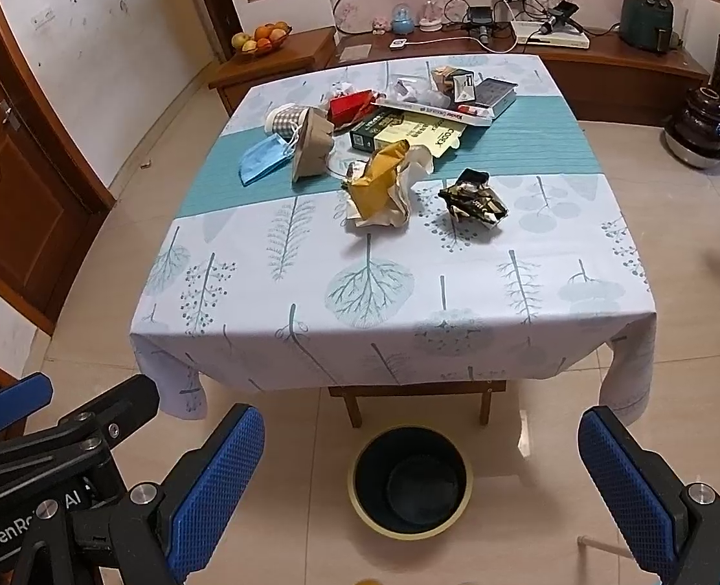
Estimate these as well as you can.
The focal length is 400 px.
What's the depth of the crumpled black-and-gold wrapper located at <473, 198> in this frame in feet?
The depth is 1.4 ft.
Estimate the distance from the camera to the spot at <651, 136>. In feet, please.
4.7 ft.
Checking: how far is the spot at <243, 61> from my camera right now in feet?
About 5.2 ft from the camera.
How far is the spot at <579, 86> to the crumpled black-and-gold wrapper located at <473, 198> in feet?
Straight line: 5.1 ft.
